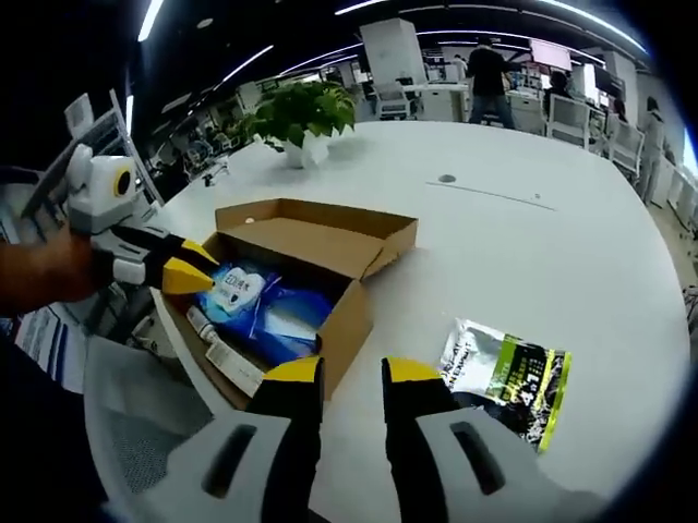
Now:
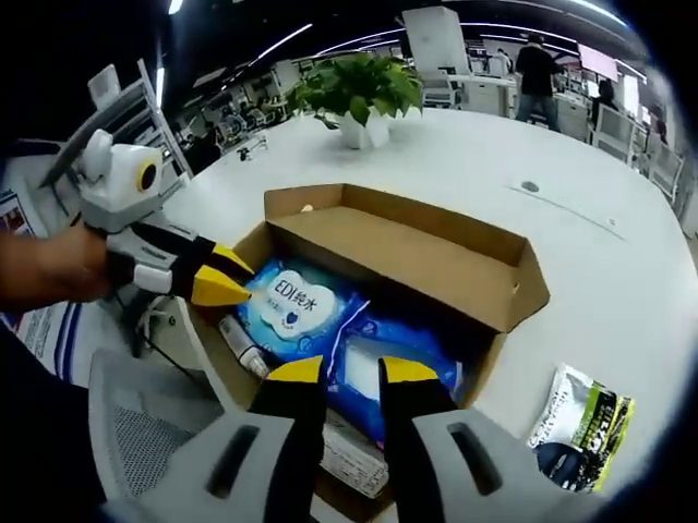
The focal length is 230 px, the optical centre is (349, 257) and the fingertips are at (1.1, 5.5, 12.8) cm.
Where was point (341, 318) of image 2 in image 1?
[261, 290]
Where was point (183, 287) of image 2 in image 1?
[156, 278]
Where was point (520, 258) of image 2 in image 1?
[396, 231]
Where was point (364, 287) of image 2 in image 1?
[279, 268]
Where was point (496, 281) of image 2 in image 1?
[370, 250]
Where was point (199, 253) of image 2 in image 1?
[169, 248]
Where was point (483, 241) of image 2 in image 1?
[376, 226]
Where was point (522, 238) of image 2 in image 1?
[412, 218]
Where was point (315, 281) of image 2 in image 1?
[251, 271]
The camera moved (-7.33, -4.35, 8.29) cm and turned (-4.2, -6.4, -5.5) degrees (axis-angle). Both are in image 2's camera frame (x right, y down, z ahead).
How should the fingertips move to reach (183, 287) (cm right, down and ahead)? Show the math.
In image 1: (156, 278)
Lens distortion: too large to triangulate
Estimated depth ≈ 14.1 cm
Right of the camera ≈ -12.6 cm
Down from the camera ≈ 2.2 cm
Offset = (right, down, depth) - fingertips = (-12.6, 2.2, 14.1) - (1.1, 5.5, 12.8) = (-13.7, -3.3, 1.3) cm
Is that point where the fingertips would close? no
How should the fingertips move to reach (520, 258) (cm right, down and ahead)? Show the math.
In image 1: (396, 231)
Lens distortion: too large to triangulate
Estimated depth ≈ 21.4 cm
Right of the camera ≈ 19.9 cm
Down from the camera ≈ 0.1 cm
Offset = (right, down, depth) - fingertips = (19.9, 0.1, 21.4) - (1.1, 5.5, 12.8) = (18.8, -5.4, 8.6) cm
Is that point where the fingertips would close? no
